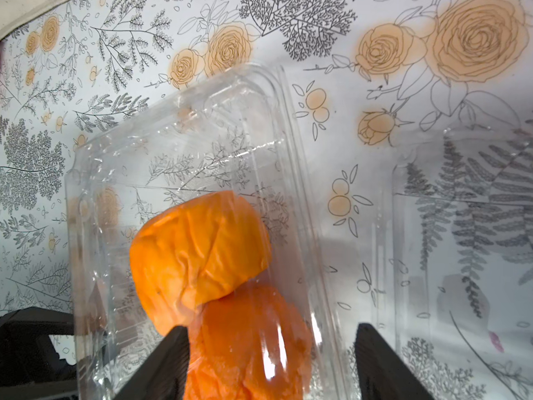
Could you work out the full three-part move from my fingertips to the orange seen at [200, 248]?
Left by 1.3in, up by 0.2in and forward by 1.5in
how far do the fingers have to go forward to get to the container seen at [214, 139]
Around 5.1in
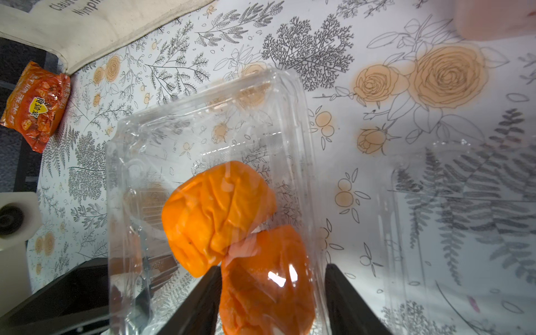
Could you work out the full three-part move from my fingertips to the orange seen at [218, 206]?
Left by 1.3in, up by 0.6in and forward by 1.3in
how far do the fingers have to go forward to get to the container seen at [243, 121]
Around 4.9in
